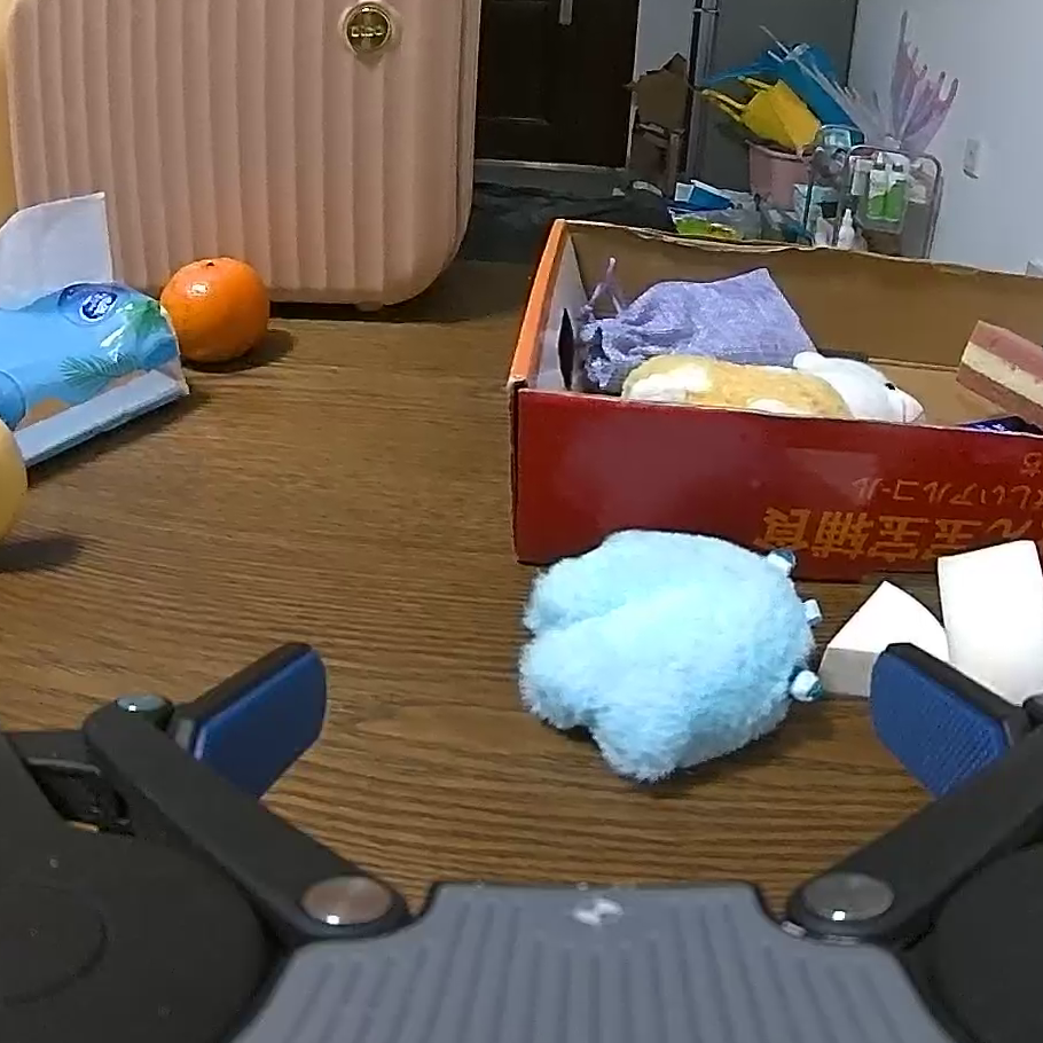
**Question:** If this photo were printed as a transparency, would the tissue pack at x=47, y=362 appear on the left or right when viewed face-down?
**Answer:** Right.

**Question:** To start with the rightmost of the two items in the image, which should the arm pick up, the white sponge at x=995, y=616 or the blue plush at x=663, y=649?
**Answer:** The white sponge.

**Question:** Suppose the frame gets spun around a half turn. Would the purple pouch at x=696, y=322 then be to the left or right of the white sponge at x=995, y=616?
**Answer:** Right.

